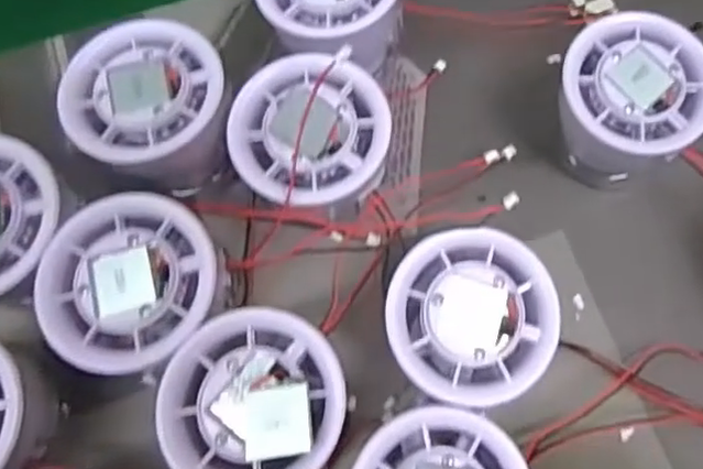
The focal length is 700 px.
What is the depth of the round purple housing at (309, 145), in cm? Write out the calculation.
Edge pixels: (225, 133), (392, 133)
Physical span ~ 6.6 cm
Span in the image = 392 - 225 = 167 px
Depth = focal length * physical span / span in the image = 700 * 6.6 / 167 = 27.7 cm
